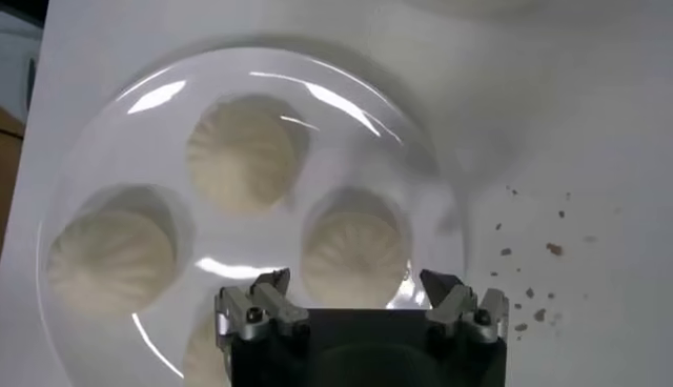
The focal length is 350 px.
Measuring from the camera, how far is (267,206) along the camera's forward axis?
0.249m

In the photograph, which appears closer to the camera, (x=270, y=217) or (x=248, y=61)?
(x=248, y=61)

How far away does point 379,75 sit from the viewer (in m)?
0.282

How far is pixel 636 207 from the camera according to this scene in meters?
0.288

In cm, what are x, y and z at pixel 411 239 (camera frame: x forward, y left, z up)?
(27.4, -5.7, -3.5)

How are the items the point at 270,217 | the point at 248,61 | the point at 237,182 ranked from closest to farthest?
the point at 237,182 < the point at 248,61 < the point at 270,217

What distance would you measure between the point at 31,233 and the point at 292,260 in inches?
8.48

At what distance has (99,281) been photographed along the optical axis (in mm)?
219

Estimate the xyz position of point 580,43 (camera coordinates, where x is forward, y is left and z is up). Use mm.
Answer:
(286, -202, 127)

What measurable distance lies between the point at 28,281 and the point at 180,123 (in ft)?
0.597

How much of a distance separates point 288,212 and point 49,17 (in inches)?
9.90

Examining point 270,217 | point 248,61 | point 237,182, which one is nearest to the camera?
point 237,182

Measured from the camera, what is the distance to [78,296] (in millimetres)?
219

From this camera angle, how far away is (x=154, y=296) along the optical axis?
0.811 ft

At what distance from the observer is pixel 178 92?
0.257 metres

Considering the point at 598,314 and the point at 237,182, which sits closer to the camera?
the point at 237,182

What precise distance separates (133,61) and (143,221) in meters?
0.134

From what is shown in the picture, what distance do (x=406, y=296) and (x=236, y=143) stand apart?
17.5cm

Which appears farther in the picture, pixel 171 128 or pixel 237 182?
pixel 171 128

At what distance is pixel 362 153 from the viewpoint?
27.1 centimetres

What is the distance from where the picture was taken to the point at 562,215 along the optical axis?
28.7cm

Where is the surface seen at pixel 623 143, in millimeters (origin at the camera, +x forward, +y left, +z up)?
(287, -238, 43)

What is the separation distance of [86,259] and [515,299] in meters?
0.322
